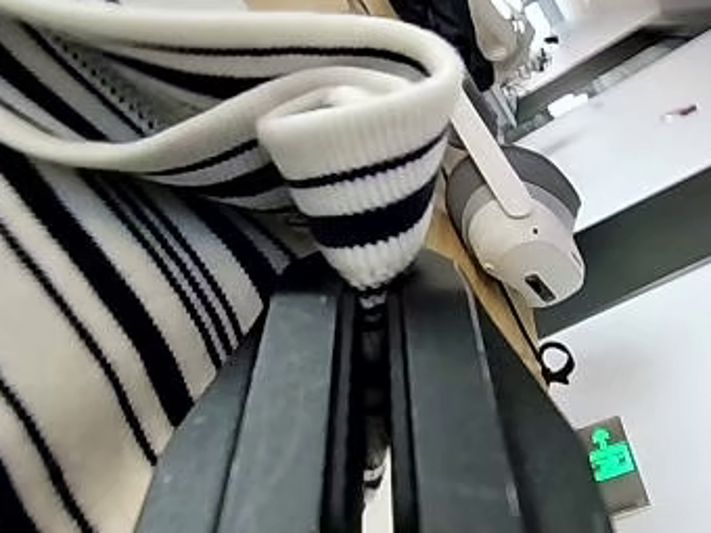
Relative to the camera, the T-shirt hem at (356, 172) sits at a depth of three inches.
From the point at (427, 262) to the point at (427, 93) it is one inch.
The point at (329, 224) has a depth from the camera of three inches.
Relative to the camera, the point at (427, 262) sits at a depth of three inches.
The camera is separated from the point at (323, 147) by three inches.
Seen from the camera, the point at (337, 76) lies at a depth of three inches.
